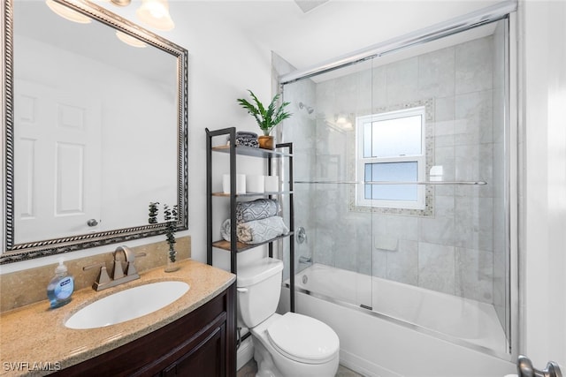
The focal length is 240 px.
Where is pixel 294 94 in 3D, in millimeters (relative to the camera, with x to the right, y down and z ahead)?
(109, -865, 2168)

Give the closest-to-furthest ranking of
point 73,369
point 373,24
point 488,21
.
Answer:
point 73,369 → point 488,21 → point 373,24

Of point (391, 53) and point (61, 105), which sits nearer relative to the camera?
point (61, 105)

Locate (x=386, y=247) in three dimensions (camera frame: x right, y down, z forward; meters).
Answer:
(0.95, 0.54, 2.18)

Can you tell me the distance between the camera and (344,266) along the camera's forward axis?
2.22 metres

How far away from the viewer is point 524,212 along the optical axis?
1.24 metres

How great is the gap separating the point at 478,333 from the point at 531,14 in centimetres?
170

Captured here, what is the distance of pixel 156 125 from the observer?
124 cm

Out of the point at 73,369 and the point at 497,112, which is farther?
the point at 497,112

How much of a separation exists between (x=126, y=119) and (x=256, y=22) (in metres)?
1.15

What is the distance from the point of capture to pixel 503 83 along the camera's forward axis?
4.81 ft

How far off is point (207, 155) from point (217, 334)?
961 mm

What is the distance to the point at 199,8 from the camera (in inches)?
57.2

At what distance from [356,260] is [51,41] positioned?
237 centimetres

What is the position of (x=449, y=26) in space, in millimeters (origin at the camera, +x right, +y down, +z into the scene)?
(1034, -1009, 1471)

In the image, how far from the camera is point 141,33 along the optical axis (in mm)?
1188

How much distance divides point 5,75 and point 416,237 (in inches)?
103

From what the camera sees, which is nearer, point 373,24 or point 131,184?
point 131,184

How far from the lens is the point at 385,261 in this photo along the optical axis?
7.12 ft

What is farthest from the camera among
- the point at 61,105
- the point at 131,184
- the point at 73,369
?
the point at 131,184

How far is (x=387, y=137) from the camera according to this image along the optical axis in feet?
6.86

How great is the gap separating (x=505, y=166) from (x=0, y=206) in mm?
2374

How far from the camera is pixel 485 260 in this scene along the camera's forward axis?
1.72 m
